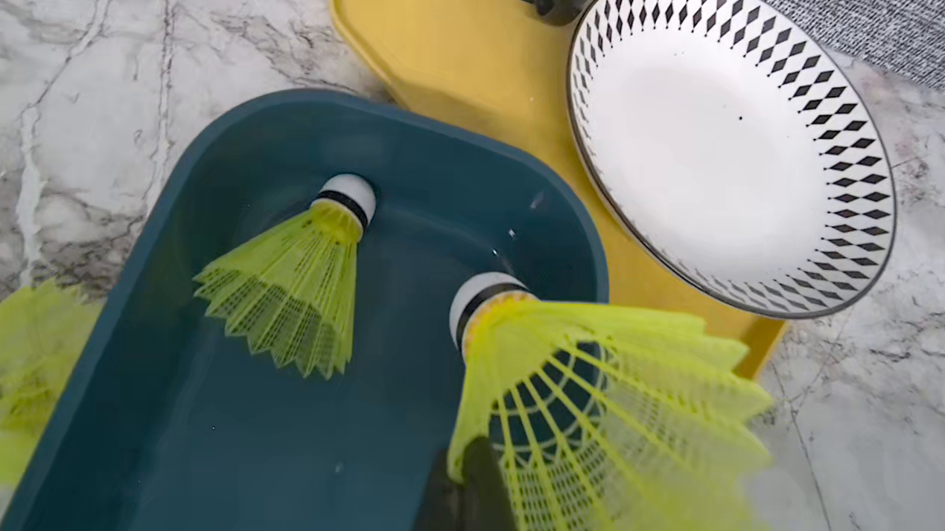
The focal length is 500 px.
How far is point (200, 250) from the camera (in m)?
0.193
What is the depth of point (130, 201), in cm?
22.8
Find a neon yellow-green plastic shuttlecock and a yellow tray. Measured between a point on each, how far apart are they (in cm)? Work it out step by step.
Neon yellow-green plastic shuttlecock: pixel (281, 286), depth ≈ 18.2 cm
Yellow tray: pixel (470, 63), depth ≈ 30.5 cm
Gap in the image plane ≈ 12.7 cm
Depth gap = 30.5 − 18.2 = 12.3 cm
Straight-line distance = √(gap in the image plane² + depth gap²) = √(12.7² + 12.3²) = 17.7 cm
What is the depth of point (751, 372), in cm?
25.9
